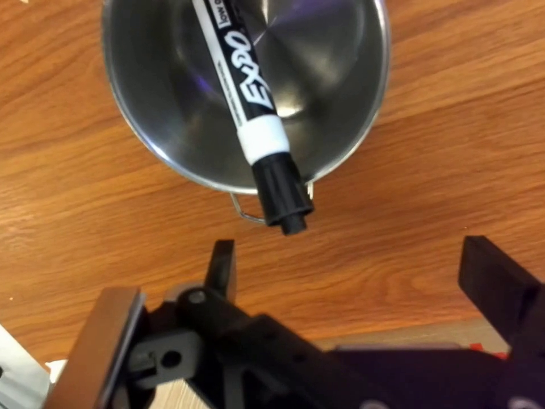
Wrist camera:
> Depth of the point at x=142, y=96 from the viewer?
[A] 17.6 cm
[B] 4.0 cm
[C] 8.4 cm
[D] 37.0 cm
A
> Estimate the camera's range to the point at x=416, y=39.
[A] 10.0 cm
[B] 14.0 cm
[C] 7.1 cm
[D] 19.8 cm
D
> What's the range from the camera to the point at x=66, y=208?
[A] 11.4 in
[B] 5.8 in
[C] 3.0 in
A
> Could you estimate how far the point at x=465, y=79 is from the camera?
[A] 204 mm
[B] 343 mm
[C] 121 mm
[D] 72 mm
A
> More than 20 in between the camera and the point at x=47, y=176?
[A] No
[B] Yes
A
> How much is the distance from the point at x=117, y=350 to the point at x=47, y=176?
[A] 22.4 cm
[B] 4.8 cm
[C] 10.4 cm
A
